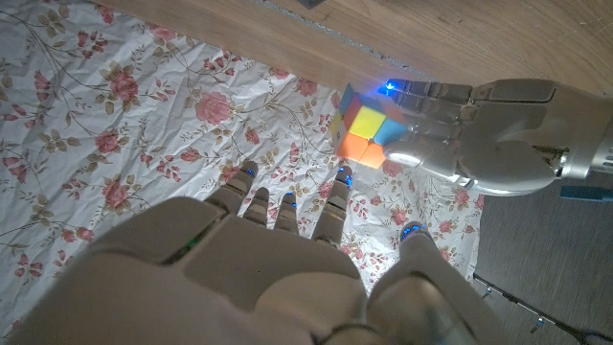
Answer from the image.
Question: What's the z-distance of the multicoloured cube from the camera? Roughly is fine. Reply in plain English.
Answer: Close to 18 centimetres.

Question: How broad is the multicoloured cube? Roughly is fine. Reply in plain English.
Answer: Maybe 6 centimetres.

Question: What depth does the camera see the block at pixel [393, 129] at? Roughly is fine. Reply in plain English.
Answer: Estimated at 18 centimetres.

